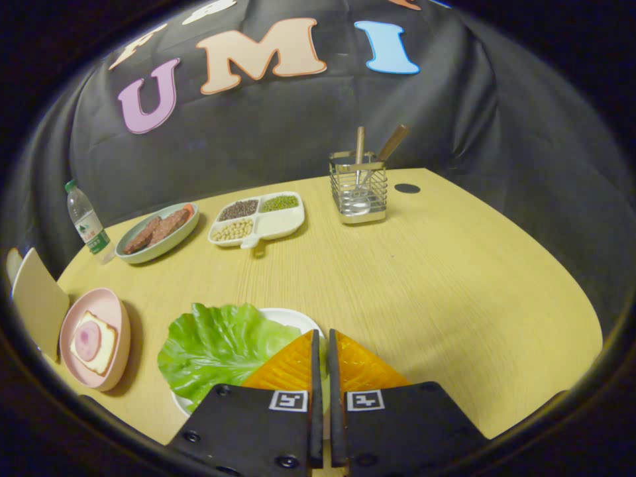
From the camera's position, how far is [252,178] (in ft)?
2.147

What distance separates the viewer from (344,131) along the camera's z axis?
574 mm

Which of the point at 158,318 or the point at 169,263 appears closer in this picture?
the point at 158,318

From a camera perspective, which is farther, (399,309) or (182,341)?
(399,309)

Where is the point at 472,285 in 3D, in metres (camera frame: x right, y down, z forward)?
(0.183, 0.063, 0.206)

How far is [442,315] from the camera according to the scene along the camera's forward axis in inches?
7.30

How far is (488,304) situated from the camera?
0.588 feet

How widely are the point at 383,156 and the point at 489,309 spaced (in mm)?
267

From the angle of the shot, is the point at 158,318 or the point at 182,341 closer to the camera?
the point at 182,341

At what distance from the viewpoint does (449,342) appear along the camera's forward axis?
0.157 m

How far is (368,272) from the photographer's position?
0.254 m

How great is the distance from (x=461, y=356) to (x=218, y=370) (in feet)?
0.723

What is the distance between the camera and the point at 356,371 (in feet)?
0.294

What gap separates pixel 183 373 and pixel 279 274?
182 mm

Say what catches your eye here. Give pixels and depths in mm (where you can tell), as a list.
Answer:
- bread [93, 342]
- small square black-and-white marker [287, 400]: 60 mm
- pink plate [114, 311]
- leafy greens [216, 347]
- white plate [295, 318]: 193 mm
- wooden table [428, 278]: 229 mm

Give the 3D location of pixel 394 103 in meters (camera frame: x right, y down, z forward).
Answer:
(0.222, -0.470, 0.503)

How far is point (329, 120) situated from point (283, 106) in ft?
0.483

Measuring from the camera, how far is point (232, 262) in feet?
0.996
